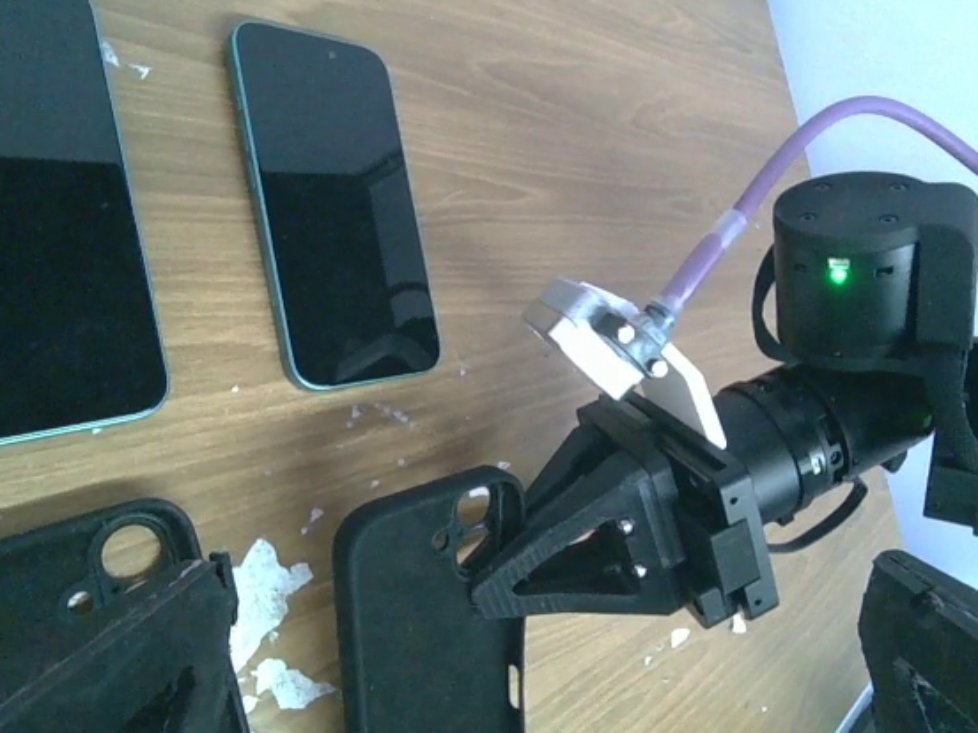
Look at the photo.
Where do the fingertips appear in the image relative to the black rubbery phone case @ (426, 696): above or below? Above.
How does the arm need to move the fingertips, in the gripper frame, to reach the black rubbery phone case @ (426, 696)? Left: 41 millimeters, down: 145 millimeters, forward: 98 millimeters.
